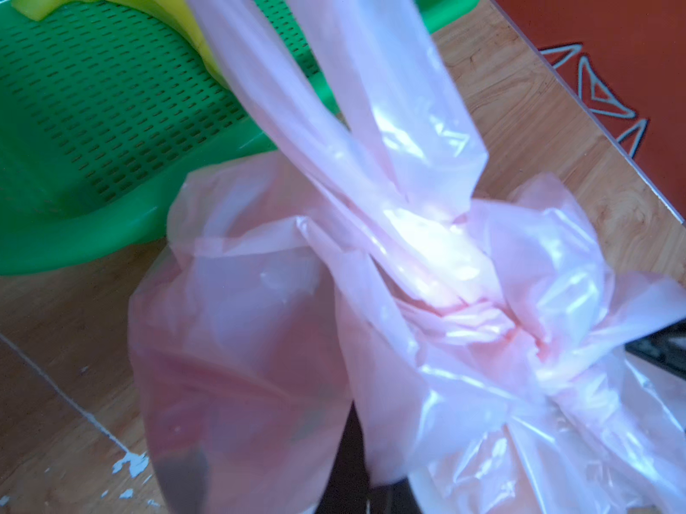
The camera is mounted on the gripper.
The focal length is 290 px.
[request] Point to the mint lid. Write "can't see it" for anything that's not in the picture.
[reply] can't see it
